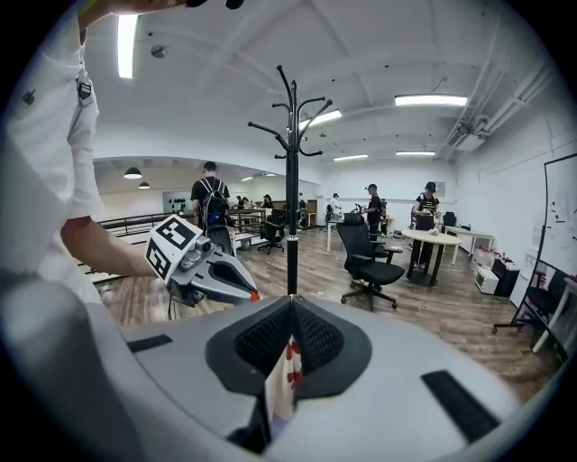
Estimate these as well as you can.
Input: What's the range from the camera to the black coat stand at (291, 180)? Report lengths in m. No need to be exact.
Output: It's 0.6 m away.
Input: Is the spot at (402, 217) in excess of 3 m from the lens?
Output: Yes
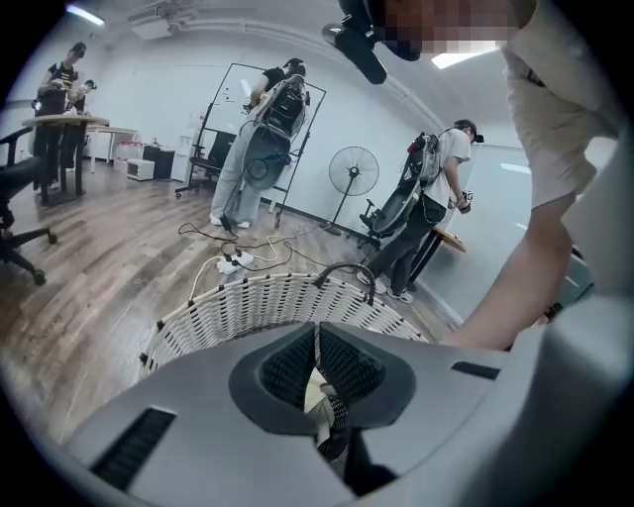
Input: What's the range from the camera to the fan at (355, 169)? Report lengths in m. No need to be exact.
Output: It's 2.2 m away.
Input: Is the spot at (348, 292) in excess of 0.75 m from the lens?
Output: No
